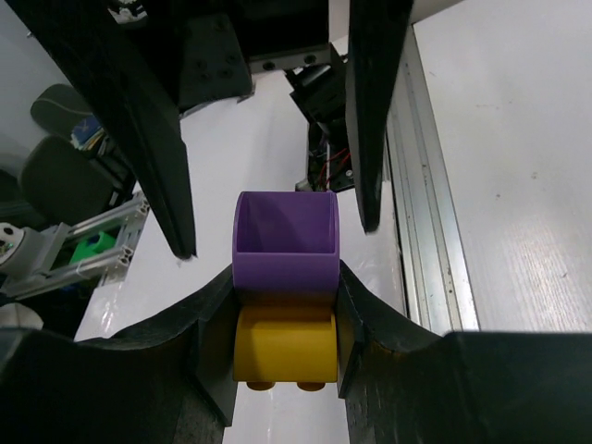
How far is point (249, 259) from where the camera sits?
0.108 m

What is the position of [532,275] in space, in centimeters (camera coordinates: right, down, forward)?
(20.8, 5.1, 32.7)

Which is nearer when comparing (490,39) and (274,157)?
(490,39)

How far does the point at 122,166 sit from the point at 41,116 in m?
0.598

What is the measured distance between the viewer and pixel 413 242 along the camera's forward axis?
16.29 inches

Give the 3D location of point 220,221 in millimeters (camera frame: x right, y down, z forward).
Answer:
(-140, 4, 611)

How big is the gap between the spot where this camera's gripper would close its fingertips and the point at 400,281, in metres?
0.266

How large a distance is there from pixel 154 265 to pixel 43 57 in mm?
2598

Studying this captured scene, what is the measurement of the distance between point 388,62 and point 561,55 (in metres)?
0.450

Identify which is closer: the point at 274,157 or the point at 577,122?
the point at 577,122

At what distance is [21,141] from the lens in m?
2.439

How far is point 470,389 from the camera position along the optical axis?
0.032m

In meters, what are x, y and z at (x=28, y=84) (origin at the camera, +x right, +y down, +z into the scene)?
(-1.841, -0.900, 2.394)

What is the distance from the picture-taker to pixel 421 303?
14.64 inches

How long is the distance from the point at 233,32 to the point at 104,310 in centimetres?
64.2

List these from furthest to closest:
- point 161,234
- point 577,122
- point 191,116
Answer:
1. point 191,116
2. point 161,234
3. point 577,122

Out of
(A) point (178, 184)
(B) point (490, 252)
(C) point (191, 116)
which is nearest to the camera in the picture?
(A) point (178, 184)

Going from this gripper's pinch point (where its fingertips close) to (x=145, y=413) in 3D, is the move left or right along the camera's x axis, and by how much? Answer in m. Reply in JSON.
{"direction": "left", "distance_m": 0.020}

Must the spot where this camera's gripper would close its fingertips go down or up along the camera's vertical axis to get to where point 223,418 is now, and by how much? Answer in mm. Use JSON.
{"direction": "down", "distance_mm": 36}

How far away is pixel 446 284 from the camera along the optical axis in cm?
36.8

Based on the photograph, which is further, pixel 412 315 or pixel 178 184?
pixel 412 315

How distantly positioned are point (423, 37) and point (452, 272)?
429mm

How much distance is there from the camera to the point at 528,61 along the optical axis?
459 millimetres

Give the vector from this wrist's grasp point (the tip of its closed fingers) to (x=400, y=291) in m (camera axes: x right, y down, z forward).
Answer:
(0.107, 0.057, 0.231)

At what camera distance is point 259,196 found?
122 millimetres

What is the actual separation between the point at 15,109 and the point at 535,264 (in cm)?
305.2

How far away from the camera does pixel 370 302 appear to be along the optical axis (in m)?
0.095
